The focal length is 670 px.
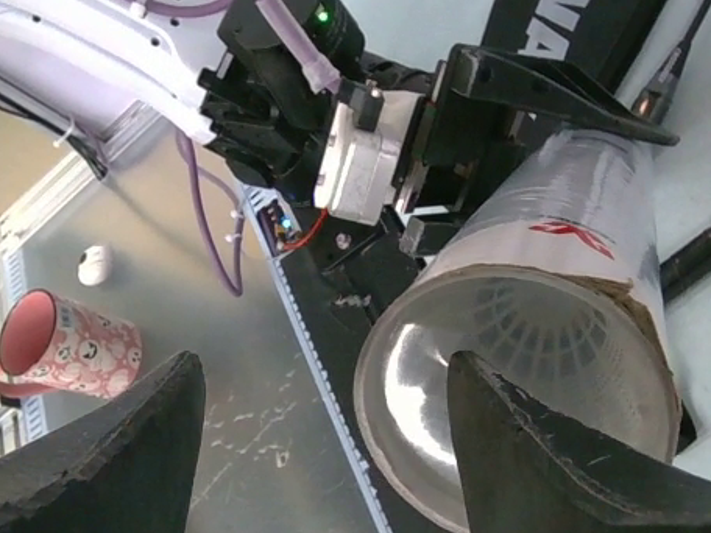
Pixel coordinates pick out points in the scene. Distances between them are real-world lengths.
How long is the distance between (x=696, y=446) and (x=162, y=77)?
0.42 metres

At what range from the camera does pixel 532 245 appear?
0.17 m

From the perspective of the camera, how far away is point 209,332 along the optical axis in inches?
26.48

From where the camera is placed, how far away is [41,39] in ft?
1.49

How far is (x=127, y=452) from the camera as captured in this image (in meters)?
0.09

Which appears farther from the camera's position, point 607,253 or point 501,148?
point 501,148

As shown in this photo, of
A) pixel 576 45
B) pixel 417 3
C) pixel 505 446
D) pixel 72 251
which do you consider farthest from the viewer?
pixel 72 251

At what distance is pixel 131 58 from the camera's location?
0.44 m

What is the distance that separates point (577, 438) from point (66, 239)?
873 millimetres

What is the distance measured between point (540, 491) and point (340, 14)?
0.32 m

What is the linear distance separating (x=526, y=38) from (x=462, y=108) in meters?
0.30

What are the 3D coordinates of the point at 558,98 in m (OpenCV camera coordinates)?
(0.100, -0.082, 0.336)

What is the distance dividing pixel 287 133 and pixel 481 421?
14.00 inches

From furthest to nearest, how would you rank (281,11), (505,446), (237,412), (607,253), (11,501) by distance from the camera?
1. (237,412)
2. (281,11)
3. (607,253)
4. (505,446)
5. (11,501)

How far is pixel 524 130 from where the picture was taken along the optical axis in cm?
38.9

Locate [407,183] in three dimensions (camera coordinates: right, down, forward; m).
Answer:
(0.027, -0.044, 0.358)

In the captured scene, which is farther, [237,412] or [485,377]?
[237,412]

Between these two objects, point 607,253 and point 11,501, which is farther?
point 607,253

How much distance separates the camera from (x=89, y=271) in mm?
786

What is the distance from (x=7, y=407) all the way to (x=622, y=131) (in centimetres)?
76.3

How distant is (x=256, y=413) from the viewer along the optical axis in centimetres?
60.7

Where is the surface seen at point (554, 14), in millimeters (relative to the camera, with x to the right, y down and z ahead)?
(172, -218, 593)

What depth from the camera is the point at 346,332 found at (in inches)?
23.04
